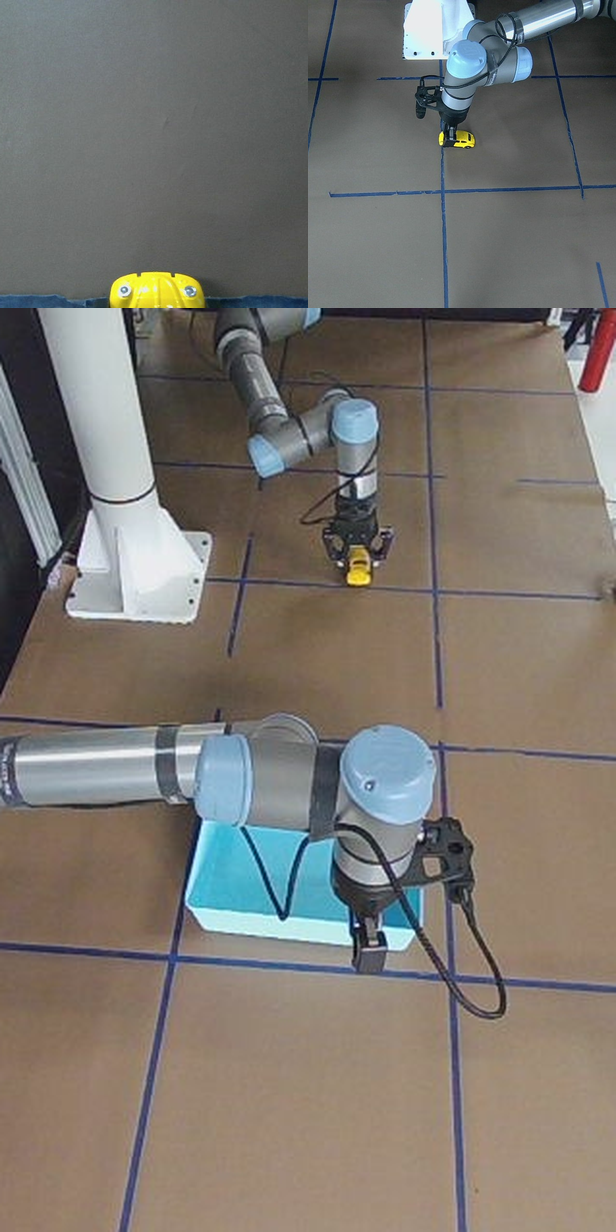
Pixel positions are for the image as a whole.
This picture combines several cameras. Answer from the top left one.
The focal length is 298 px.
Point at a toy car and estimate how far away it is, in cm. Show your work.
Location: (156, 293)
Opposite edges: (110, 289), (202, 289)
Span in the image = 202 - 110 = 92 px
True span ~ 4.6 cm
Depth = focal length * true span / span in the image = 298 * 4.6 / 92 = 14.9 cm
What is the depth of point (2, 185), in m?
0.188
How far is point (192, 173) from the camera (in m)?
0.179
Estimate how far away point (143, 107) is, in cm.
18.8
